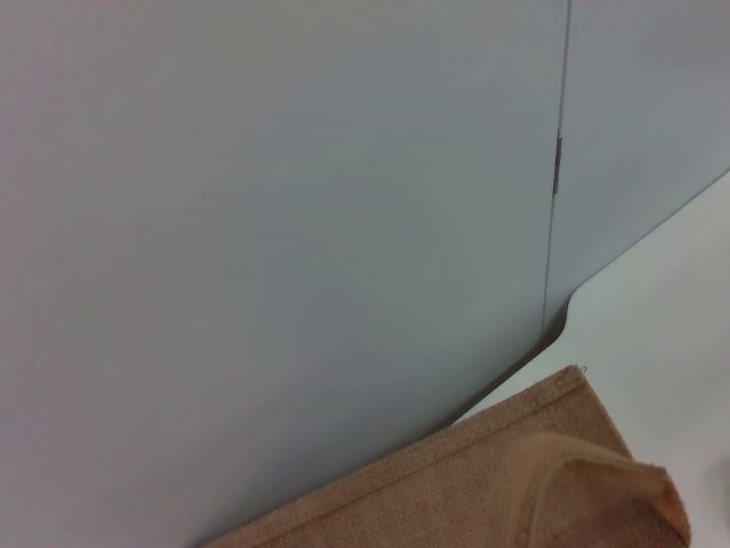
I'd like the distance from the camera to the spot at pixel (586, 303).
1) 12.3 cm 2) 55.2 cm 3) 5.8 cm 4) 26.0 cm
2
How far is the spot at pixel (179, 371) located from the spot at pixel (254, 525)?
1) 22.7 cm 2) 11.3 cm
2
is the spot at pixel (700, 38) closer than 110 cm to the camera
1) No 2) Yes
2
